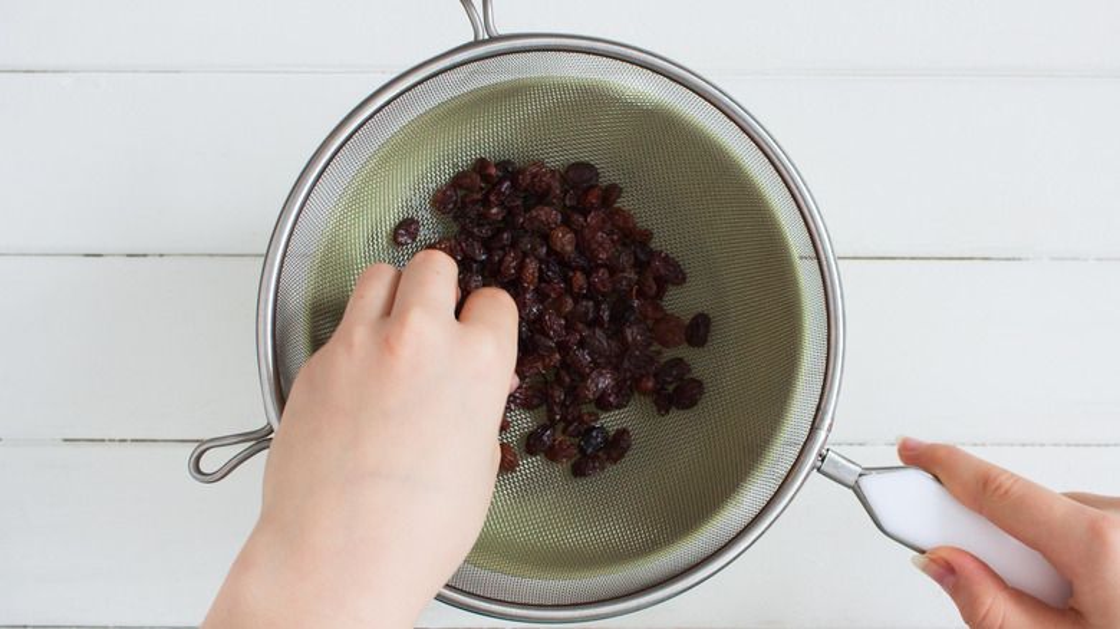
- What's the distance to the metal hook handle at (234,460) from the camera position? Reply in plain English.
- The z-distance from the camera to the metal hook handle at (234,460) is 12.1 in.
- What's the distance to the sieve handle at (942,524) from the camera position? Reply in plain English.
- The z-distance from the camera to the sieve handle at (942,524) is 11.6 in.
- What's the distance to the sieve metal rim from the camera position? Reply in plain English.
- The z-distance from the camera to the sieve metal rim is 12.4 in.
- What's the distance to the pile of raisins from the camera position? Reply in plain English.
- The z-distance from the camera to the pile of raisins is 13.9 in.
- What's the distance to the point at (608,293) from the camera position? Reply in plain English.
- The z-distance from the camera to the point at (608,293) is 14.1 in.
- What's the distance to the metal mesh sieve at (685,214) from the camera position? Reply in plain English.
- The z-distance from the camera to the metal mesh sieve at (685,214) is 14.0 in.
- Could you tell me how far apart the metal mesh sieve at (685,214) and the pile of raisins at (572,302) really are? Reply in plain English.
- The distance separating the metal mesh sieve at (685,214) and the pile of raisins at (572,302) is roughly 2.2 in.
